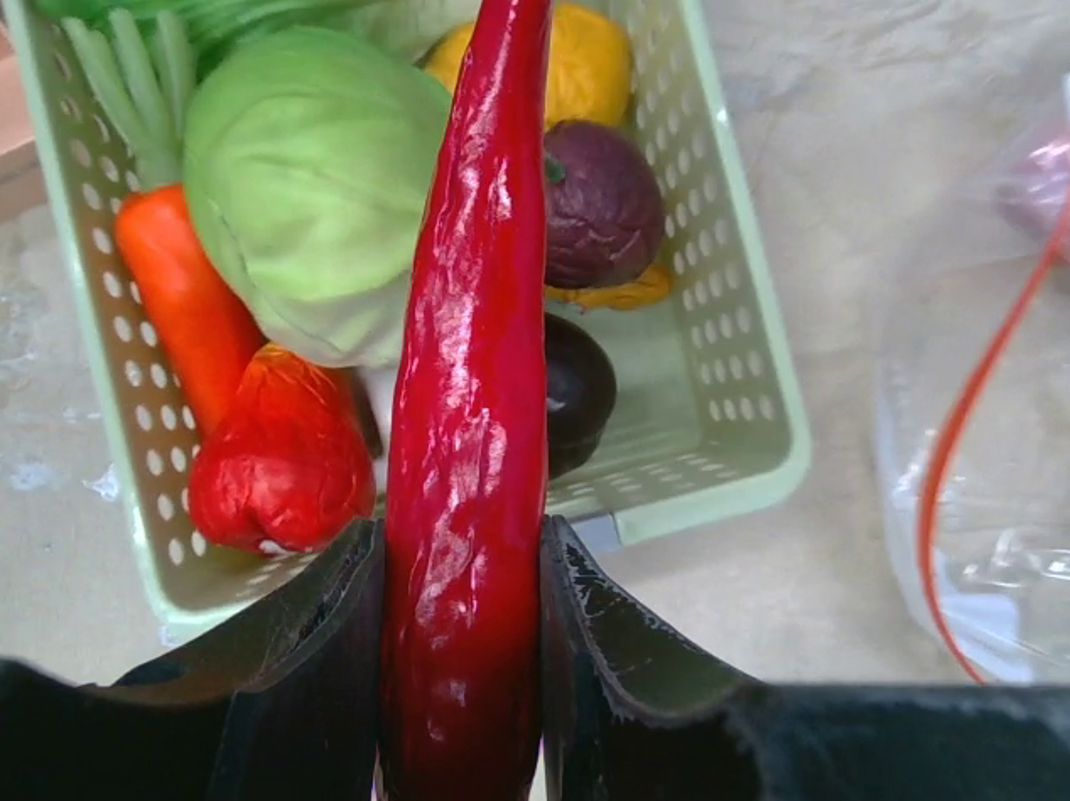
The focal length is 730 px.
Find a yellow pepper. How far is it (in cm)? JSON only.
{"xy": [589, 51], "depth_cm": 25.8}
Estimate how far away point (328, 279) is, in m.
0.185
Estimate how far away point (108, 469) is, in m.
0.303
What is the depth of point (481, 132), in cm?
12.5
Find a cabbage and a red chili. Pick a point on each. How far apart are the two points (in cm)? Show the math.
Cabbage: pixel (316, 118), depth ~ 17.8 cm
Red chili: pixel (459, 725), depth ~ 11.3 cm
Offset in the image plane ~ 12.7 cm
Depth offset = 17.8 - 11.3 = 6.5 cm
Straight-line distance = sqrt(offset in the image plane**2 + depth offset**2) = sqrt(12.7**2 + 6.5**2) = 14.3 cm
